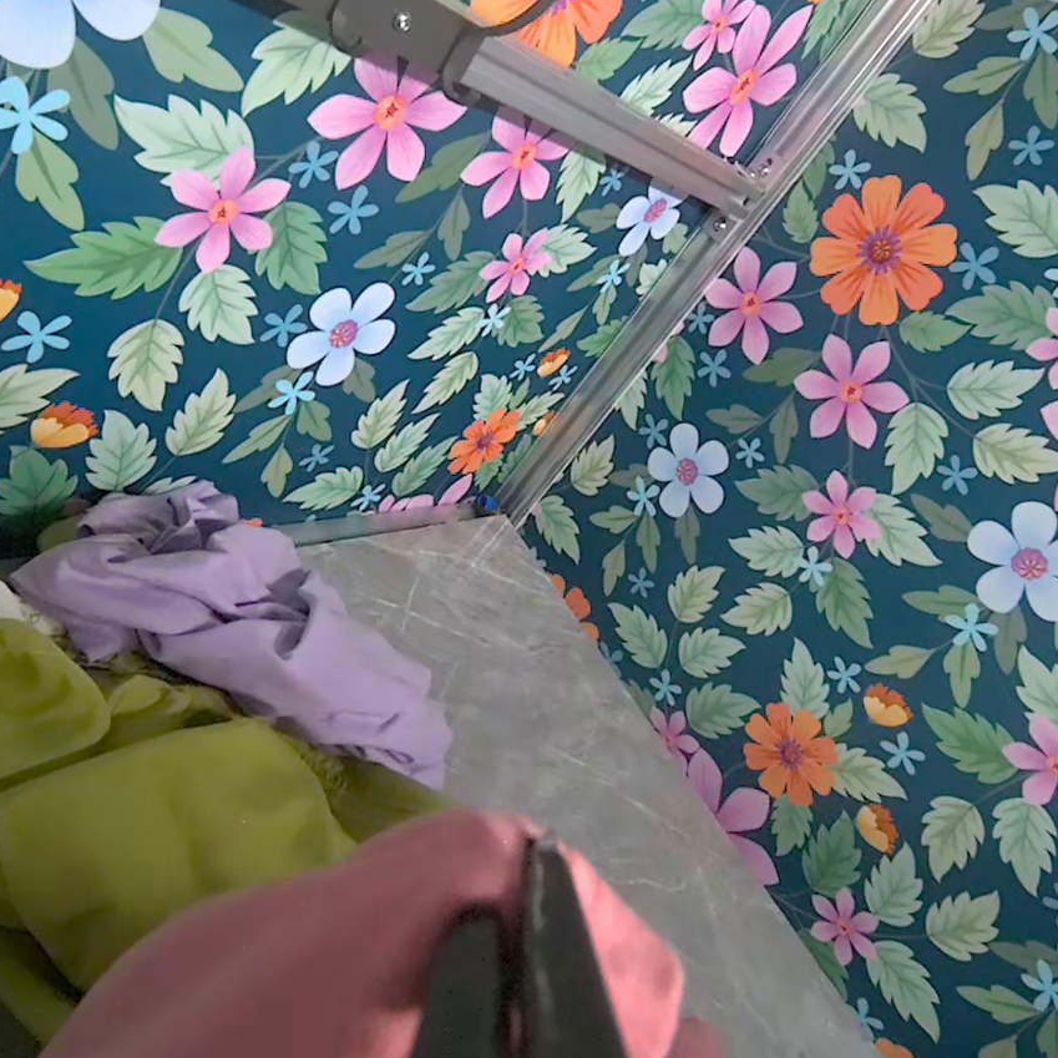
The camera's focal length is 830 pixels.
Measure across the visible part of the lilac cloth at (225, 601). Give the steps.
Physical span ~ 24.4 cm
Endpoints: (65, 543), (430, 677)
Span in the image = sqrt((430 - 65)**2 + (677 - 543)**2) = 389 px
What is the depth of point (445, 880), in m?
0.087
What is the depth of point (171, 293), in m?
0.489
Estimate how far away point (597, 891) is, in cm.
10.0
